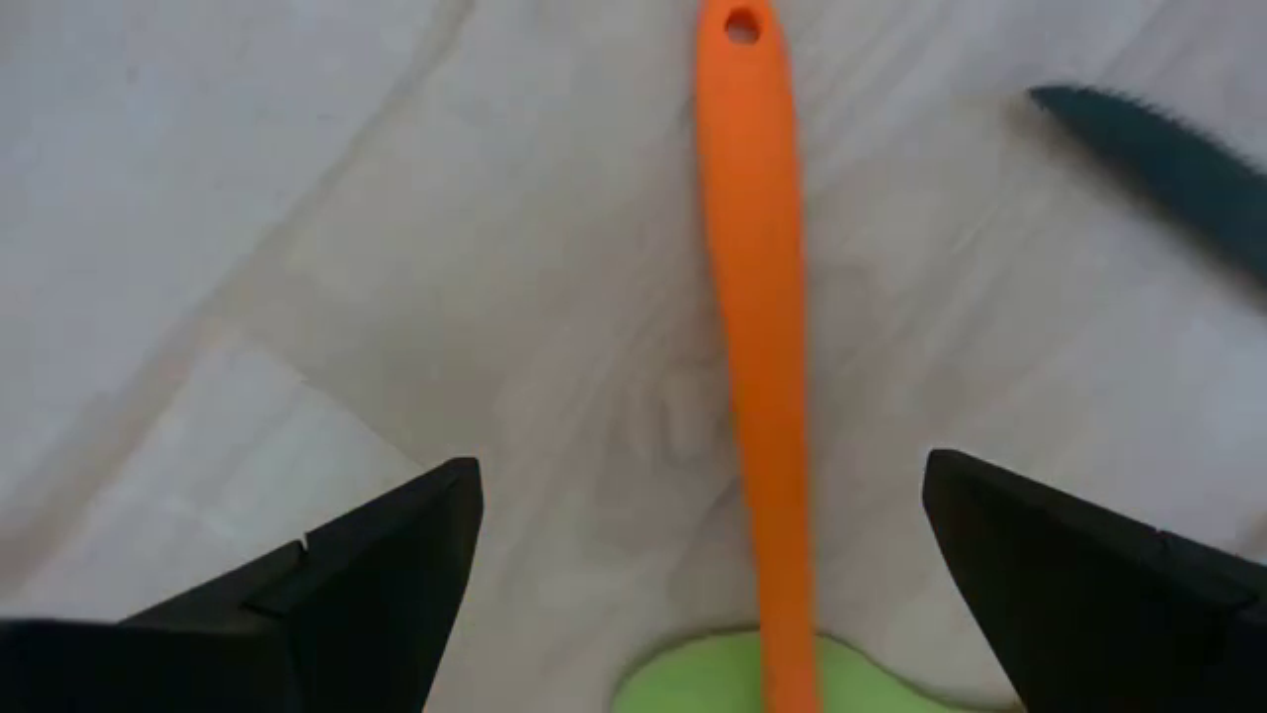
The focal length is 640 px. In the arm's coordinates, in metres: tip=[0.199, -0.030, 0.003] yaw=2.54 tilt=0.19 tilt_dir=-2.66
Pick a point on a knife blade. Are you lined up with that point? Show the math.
Knife blade: at (1161, 147)
Going straight down, the gripper lands at: (683, 445)
Error right in the picture ≈ 0.087 m
Error up in the picture ≈ 0.056 m
Picture right, in the arm's axes = (cos(yaw), sin(yaw)) = (cos(2.54), sin(2.54)) = (-0.824, 0.566)
Picture up, in the arm's axes = (-sin(yaw), cos(yaw)) = (-0.566, -0.824)
Move = error right * picture right + error up * picture up = 0.087 * (-0.824, 0.566) + 0.056 * (-0.566, -0.824) = (-0.103, 0.003) m
Target = tip + move = (0.199, -0.030) + (-0.103, 0.003) = (0.096, -0.027) m
Distance to move = sqrt((-0.103)^2 + 0.003^2) = 0.103 m
Lined up (within 0.02 m)? 0.103 >= 0.02, so no
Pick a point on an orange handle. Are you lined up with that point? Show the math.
Orange handle: at (763, 339)
Going straight down, the gripper lands at: (683, 445)
Error right in the picture ≈ 0.012 m
Error up in the picture ≈ 0.022 m
Picture right, in the arm's axes = (cos(yaw), sin(yaw)) = (cos(2.54), sin(2.54)) = (-0.824, 0.566)
Picture up, in the arm's axes = (-sin(yaw), cos(yaw)) = (-0.566, -0.824)
Move = error right * picture right + error up * picture up = 0.012 * (-0.824, 0.566) + 0.022 * (-0.566, -0.824) = (-0.022, -0.011) m
Target = tip + move = (0.199, -0.030) + (-0.022, -0.011) = (0.177, -0.041) m
Distance to move = sqrt((-0.022)^2 + (-0.011)^2) = 0.025 m
Lined up (within 0.02 m)? 0.025 >= 0.02, so no
